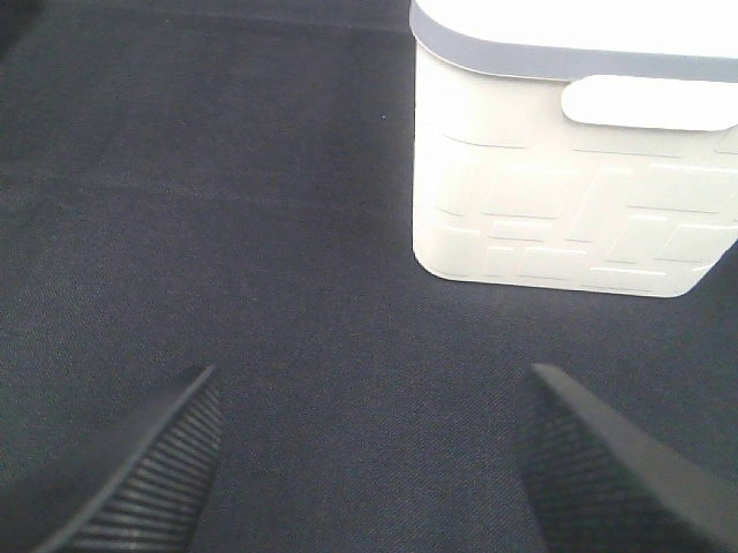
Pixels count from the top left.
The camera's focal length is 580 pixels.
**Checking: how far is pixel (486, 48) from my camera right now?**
11.0 inches

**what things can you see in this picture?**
a white plastic bin with a grey band near its rim, a dark cloth surface, and two dark gripper fingers.

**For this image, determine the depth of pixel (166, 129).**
22.0 inches

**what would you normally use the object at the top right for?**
storing things

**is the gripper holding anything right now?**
no, nothing

